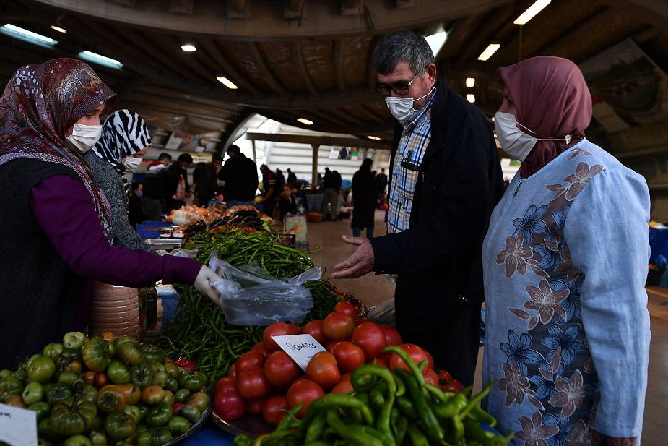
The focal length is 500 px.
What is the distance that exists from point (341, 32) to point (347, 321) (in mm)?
6803

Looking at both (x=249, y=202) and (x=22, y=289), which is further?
(x=249, y=202)

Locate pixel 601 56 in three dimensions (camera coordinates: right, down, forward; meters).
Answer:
(5.77, -3.62, 11.00)

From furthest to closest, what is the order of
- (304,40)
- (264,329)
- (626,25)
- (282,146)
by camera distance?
(282,146), (626,25), (304,40), (264,329)

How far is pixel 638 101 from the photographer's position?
11976 mm

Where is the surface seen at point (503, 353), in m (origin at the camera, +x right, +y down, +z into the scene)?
(0.59, 0.46, 1.80)

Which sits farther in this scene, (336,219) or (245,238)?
(336,219)

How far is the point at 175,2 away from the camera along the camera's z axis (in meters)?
7.38

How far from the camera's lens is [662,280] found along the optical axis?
873cm

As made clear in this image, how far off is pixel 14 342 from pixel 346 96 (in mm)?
12446

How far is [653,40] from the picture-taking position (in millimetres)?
10153

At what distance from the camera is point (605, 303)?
1540mm

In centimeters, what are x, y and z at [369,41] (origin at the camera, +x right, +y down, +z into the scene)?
(66, -343, 932)

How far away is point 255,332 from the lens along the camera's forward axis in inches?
83.3

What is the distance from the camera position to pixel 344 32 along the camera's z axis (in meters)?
7.71

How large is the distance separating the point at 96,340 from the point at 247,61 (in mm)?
10191

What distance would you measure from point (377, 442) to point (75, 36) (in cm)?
1632

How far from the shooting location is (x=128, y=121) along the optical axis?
11.6ft

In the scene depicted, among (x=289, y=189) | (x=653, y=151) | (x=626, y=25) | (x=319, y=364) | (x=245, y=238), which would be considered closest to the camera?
(x=319, y=364)

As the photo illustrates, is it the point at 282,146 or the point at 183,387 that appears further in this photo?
the point at 282,146

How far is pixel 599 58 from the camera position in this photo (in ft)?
36.4

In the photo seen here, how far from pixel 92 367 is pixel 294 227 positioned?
6.19m

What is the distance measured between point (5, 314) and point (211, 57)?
392 inches
